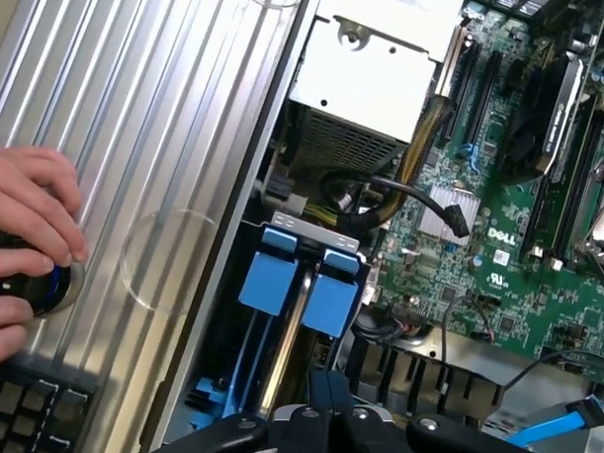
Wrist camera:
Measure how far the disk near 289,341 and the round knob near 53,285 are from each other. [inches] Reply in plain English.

From the disk near 289,341 to the round knob near 53,285 it is 8.6 in.

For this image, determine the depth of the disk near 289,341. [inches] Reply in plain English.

The camera's distance to the disk near 289,341 comes out to 7.6 in.

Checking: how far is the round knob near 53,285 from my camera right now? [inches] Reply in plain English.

The picture puts the round knob near 53,285 at a depth of 11.8 in.

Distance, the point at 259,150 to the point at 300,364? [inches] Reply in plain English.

The real-world distance between the point at 259,150 and the point at 300,364 is approximately 4.2 in.

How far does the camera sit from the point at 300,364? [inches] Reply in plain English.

The point at 300,364 appears at a camera distance of 7.6 in.

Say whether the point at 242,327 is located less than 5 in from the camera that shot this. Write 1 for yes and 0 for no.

0

